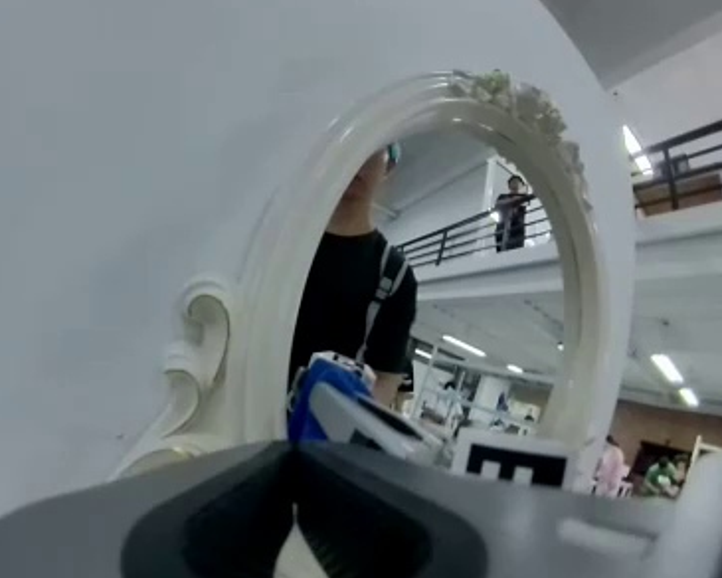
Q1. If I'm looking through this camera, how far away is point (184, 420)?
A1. 0.205 m

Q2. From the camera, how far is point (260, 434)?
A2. 0.233 m

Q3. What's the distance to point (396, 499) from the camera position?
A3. 0.066 m

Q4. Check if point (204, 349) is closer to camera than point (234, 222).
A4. yes

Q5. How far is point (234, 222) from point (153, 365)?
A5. 0.151 m

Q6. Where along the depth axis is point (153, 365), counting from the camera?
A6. 0.216 m

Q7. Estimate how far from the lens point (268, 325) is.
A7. 0.241 m

